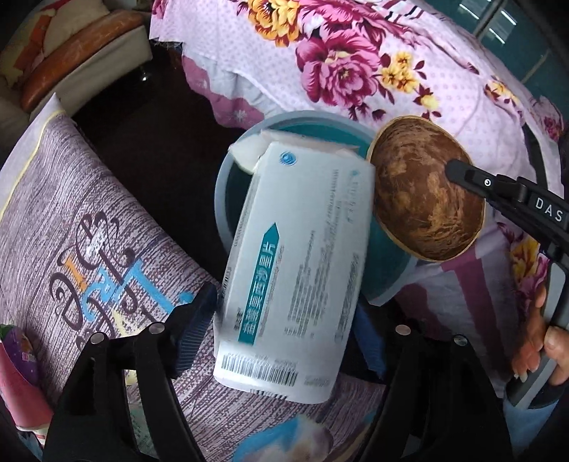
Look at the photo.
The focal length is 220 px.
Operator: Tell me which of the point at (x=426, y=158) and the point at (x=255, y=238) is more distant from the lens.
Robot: the point at (x=426, y=158)
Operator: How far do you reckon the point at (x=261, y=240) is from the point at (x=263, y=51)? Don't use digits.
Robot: thirty-two centimetres
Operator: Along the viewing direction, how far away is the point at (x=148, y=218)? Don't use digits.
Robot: fourteen centimetres
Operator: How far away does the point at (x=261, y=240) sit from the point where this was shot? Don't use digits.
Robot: ten centimetres
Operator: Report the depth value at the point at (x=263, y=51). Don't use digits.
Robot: twenty-five centimetres
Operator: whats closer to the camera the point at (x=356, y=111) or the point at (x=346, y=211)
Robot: the point at (x=346, y=211)
